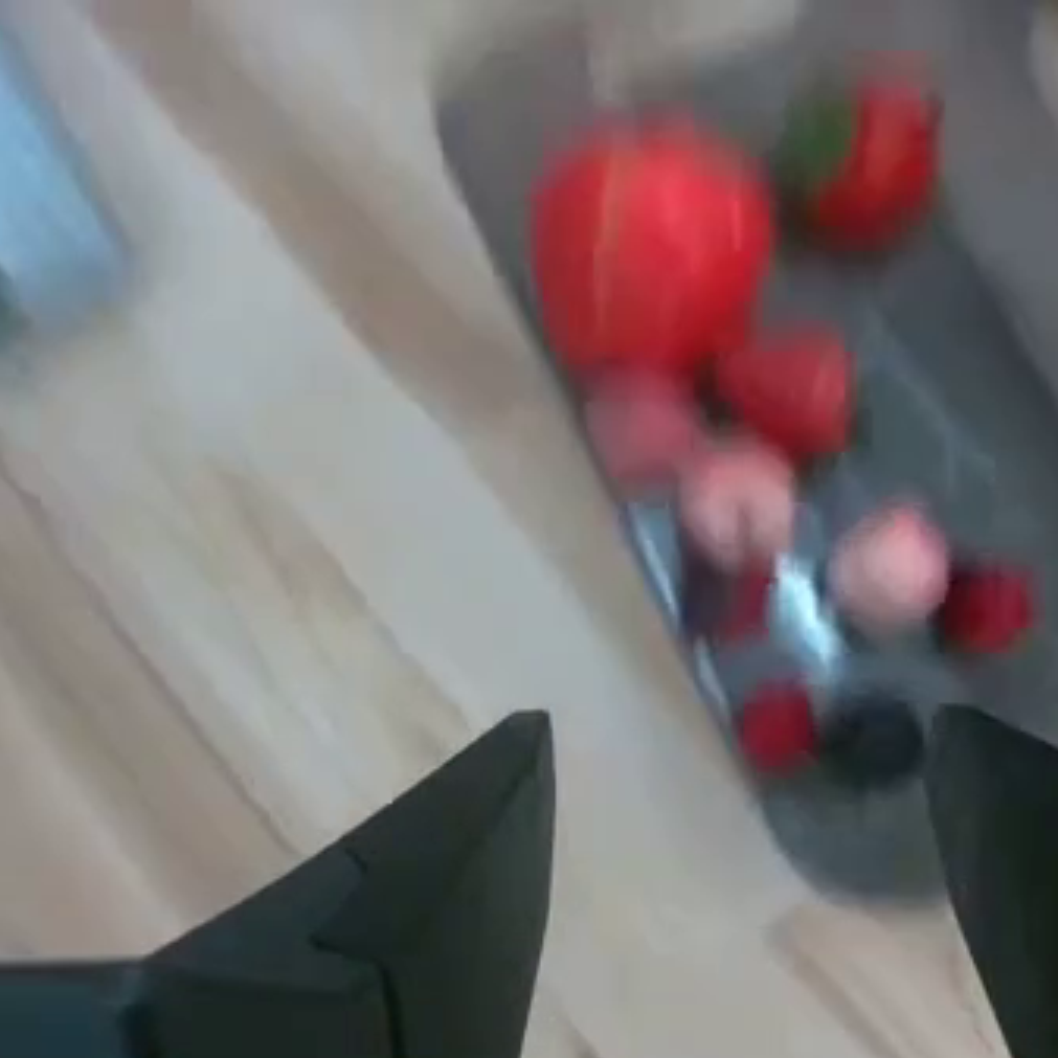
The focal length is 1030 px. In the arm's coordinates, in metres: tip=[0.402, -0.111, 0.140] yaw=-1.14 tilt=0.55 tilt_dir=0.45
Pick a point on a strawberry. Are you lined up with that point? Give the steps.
Strawberry: pixel (786, 375)
Going straight down, the gripper lands at: (695, 755)
Error right in the picture ≈ 0.021 m
Error up in the picture ≈ 0.092 m
Picture right, in the arm's axes = (cos(yaw), sin(yaw)) = (cos(-1.14), sin(-1.14)) = (0.418, -0.909)
Picture up, in the arm's axes = (-sin(yaw), cos(yaw)) = (0.909, 0.418)
Move = error right · picture right + error up · picture up = 0.021 · (0.418, -0.909) + 0.092 · (0.909, 0.418) = (0.092, 0.019) m
Target = tip + move = (0.402, -0.111) + (0.092, 0.019) = (0.494, -0.092) m
Distance to move = √(0.092² + 0.019²) = 0.094 m
Lined up (within 0.02 m)? 0.094 ≥ 0.02, so no
